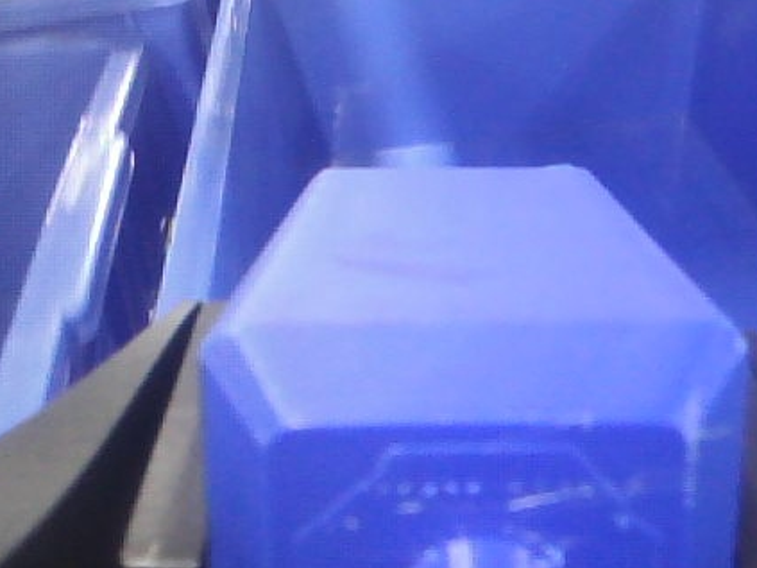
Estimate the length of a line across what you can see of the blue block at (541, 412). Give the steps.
Physical size ≈ 4.3 cm
Endpoints: (206, 412), (741, 412)
Size in the image = 741 − 206 = 535 px
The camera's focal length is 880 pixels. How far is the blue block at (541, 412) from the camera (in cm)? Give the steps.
Distance = focal length × physical size / size in the image = 880 × 4.3 / 535 = 7.1 cm
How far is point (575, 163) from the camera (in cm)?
65.0
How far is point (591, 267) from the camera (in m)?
0.088
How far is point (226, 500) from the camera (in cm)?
7.1
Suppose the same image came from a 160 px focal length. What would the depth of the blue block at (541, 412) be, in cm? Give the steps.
Distance = focal length × physical size / size in the image = 160 × 4.3 / 535 = 1.3 cm
